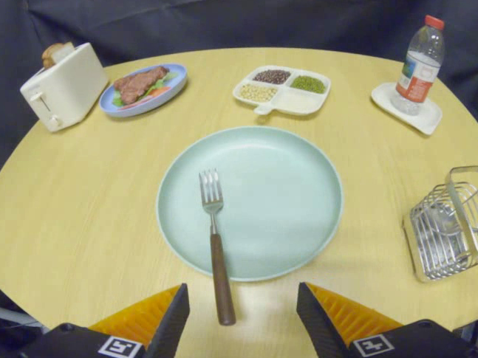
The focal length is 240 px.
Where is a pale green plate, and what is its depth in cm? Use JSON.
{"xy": [286, 207], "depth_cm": 25.5}
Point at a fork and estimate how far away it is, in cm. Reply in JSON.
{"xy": [215, 245], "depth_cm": 20.2}
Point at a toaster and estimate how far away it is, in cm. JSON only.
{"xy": [64, 86], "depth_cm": 32.5}
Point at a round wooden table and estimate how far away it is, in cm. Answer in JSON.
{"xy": [64, 230], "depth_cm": 25.2}
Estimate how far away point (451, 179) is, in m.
0.147
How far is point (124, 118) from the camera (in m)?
0.406
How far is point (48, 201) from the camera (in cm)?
28.9
